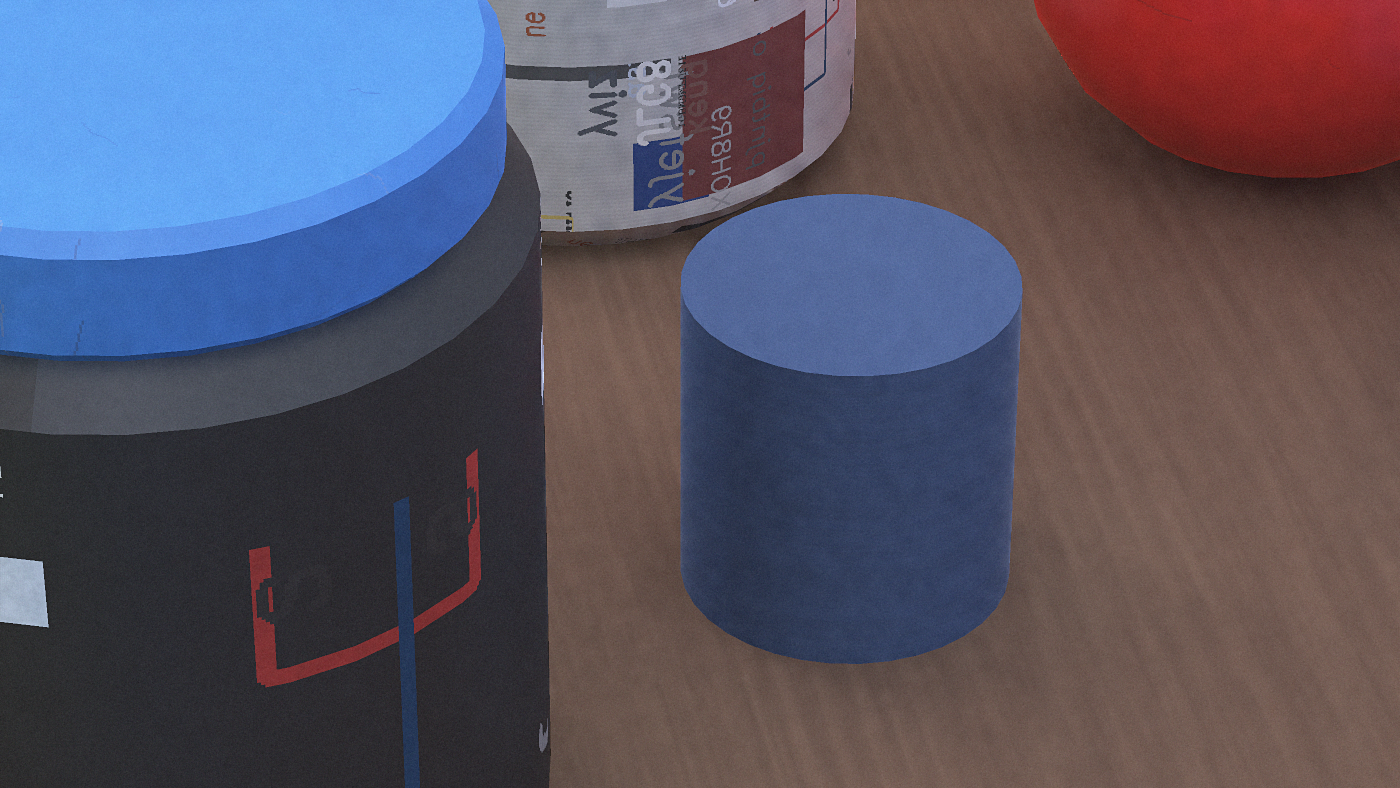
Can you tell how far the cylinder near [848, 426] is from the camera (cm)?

55.1 centimeters from the camera.

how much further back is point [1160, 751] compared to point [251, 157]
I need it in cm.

I'd say 8.5 centimeters.

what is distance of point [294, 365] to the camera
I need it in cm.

It's roughly 47.1 centimeters from the lens.

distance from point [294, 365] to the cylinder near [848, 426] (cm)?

Somewhere around 9.9 centimeters.

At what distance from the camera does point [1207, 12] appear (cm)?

Somewhere near 62.5 centimeters.

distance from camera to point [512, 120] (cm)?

The depth is 63.1 centimeters.

